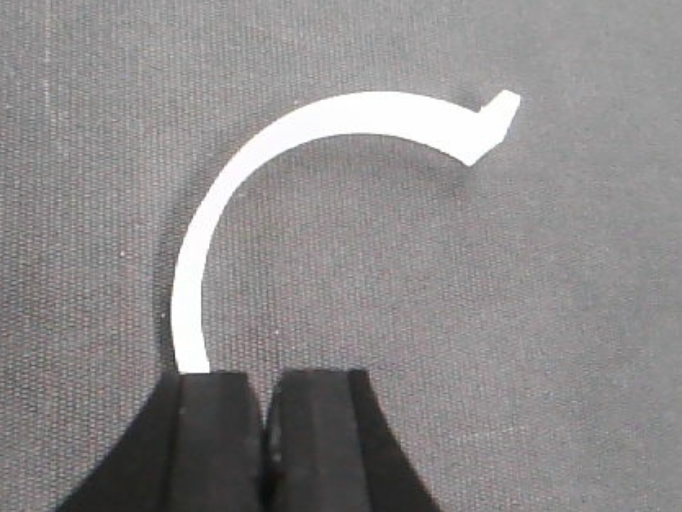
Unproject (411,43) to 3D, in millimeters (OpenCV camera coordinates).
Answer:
(29, -89, 336)

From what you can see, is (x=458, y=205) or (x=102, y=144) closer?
(x=102, y=144)

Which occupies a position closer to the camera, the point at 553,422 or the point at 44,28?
the point at 44,28

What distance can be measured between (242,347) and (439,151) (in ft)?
0.373

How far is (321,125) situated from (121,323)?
105 millimetres

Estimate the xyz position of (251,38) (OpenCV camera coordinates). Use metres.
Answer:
(-0.035, -0.086, 0.311)

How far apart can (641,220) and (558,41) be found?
8.4cm

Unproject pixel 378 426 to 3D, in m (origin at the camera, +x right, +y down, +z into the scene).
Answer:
(0.004, 0.020, 0.099)

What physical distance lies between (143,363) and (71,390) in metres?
0.025

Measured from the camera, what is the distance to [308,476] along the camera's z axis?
8.8 centimetres

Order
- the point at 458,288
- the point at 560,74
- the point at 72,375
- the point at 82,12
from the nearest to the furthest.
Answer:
the point at 72,375
the point at 82,12
the point at 458,288
the point at 560,74

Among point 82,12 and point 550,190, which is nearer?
point 82,12

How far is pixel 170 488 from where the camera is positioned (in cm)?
8.4

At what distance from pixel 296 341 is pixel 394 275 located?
47 millimetres

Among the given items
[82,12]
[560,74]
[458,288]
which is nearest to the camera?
[82,12]

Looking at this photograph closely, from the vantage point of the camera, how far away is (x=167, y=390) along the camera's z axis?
102 millimetres

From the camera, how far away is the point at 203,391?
101 mm

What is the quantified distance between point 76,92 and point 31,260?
0.064 meters

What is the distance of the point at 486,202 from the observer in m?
0.333

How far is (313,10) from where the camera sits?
323 mm

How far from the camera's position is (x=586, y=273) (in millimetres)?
342

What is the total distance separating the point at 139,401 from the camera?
27.2 centimetres

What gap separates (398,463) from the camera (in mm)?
93
